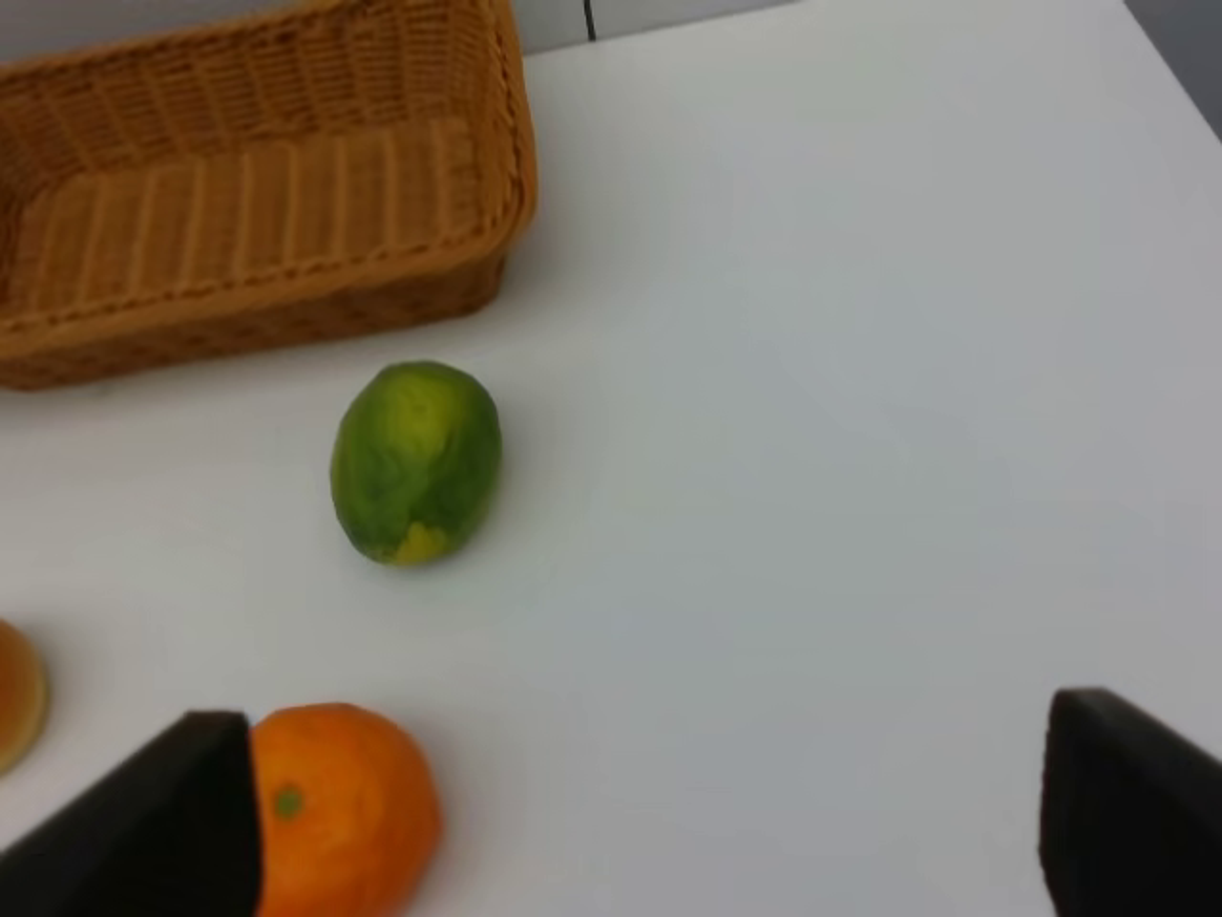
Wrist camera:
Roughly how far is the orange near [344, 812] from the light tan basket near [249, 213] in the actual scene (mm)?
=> 345 mm
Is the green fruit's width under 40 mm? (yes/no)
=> No
